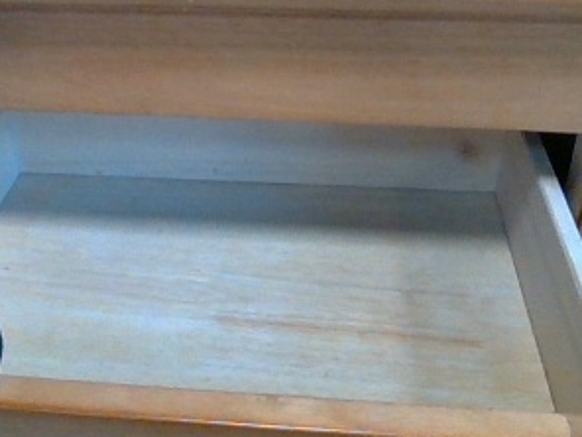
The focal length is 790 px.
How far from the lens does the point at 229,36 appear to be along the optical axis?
37.4 centimetres

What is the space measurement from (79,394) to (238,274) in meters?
0.213

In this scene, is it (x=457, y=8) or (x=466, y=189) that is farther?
(x=466, y=189)

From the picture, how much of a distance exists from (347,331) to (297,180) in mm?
142

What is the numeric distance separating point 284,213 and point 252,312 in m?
0.093

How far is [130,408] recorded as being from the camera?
26.2cm

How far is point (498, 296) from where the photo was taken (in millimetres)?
463

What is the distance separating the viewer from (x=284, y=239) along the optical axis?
50.2cm

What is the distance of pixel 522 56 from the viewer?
37.8 cm

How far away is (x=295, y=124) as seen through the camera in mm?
521

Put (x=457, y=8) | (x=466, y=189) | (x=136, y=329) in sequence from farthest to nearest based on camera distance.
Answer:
(x=466, y=189)
(x=136, y=329)
(x=457, y=8)

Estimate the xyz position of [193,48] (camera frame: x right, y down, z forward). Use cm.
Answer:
(-4.8, -8.4, 37.9)

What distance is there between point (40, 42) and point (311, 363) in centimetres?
21.7

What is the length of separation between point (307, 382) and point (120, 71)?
185 millimetres

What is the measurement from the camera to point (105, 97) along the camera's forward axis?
40.1 cm

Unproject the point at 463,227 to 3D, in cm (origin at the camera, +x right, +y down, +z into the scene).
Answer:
(11.0, 0.5, 51.5)

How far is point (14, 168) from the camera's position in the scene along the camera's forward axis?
1.773ft

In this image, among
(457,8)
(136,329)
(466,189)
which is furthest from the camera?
(466,189)

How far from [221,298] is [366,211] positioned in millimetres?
124

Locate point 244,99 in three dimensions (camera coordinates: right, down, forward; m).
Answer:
(-0.024, -0.061, 0.398)

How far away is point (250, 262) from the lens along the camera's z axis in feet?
1.582

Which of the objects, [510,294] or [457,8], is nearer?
[457,8]

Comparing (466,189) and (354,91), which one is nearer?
(354,91)
